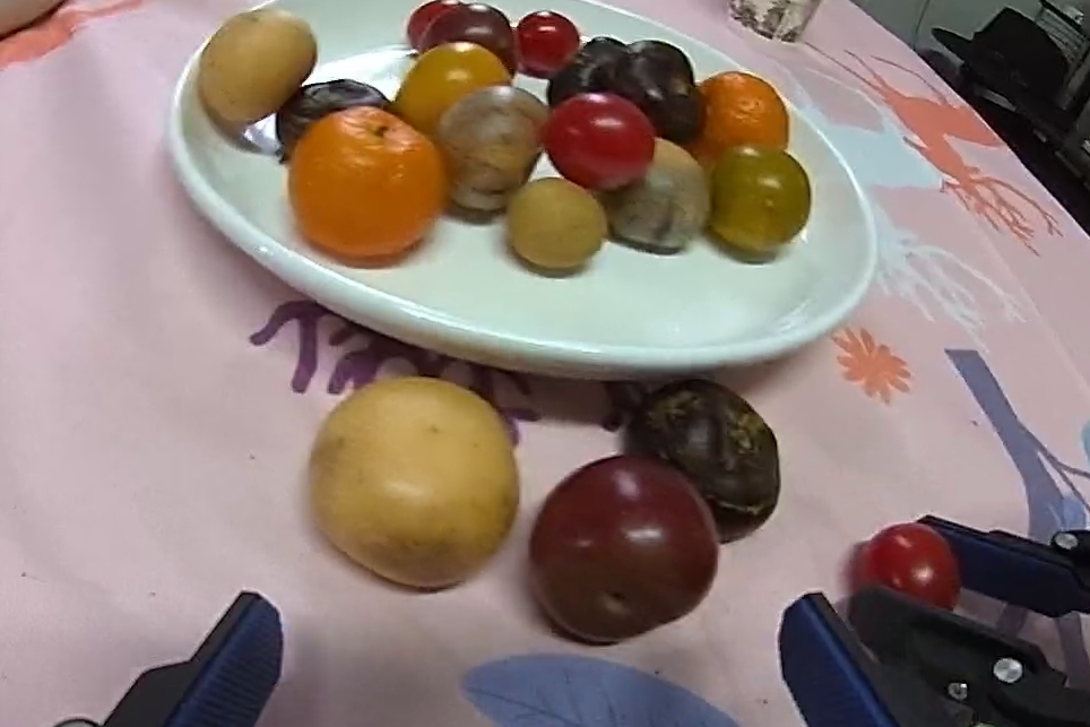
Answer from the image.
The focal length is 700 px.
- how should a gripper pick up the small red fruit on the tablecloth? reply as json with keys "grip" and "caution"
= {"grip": "close gently around its sides", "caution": "don't squeeze hard, it could burst"}
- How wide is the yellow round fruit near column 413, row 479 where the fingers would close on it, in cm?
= 4.4
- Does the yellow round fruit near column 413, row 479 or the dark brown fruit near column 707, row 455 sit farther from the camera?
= dark brown fruit
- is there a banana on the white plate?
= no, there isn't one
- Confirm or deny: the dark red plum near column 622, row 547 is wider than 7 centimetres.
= no
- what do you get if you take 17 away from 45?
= it's 28
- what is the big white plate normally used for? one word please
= serving
